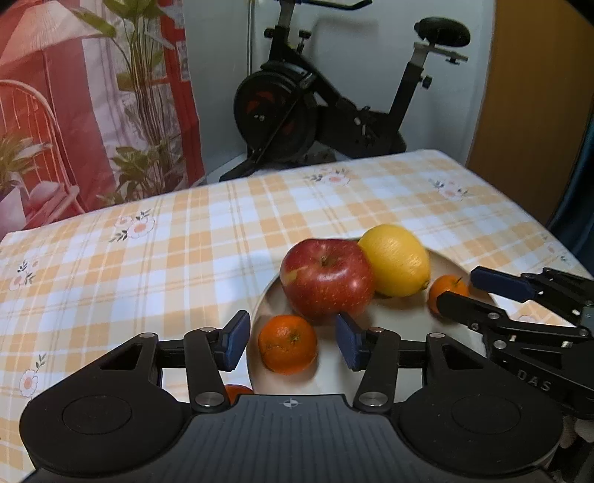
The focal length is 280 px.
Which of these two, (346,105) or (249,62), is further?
(249,62)

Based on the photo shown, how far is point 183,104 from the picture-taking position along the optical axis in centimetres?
75.2

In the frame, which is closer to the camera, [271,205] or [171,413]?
[171,413]

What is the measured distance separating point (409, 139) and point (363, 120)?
47.1cm

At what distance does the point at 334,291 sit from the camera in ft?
0.551

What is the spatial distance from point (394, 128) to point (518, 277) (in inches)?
37.47

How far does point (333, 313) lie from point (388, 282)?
52 mm

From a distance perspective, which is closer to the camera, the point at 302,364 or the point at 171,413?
the point at 171,413

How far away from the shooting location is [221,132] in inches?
52.69

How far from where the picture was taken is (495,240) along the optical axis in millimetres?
272

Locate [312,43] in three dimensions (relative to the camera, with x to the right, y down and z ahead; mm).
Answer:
(110, -1043, 1093)

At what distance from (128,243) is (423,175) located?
42.5 centimetres

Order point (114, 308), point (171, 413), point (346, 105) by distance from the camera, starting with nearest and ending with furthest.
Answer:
point (171, 413) < point (114, 308) < point (346, 105)

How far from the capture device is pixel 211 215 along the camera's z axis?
31.9 centimetres

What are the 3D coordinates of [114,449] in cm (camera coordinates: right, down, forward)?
(-3.6, 4.0, 3.7)

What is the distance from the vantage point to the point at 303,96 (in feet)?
3.379

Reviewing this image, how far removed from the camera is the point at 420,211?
0.316 metres

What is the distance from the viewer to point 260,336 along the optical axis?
0.559 feet

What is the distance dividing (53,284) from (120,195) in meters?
0.491

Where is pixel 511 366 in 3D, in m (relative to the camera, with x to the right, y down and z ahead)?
(0.110, 0.057, 0.097)

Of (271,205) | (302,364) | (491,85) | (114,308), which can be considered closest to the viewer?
(302,364)

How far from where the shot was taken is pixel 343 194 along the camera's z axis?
0.344m

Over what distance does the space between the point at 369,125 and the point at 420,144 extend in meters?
0.359
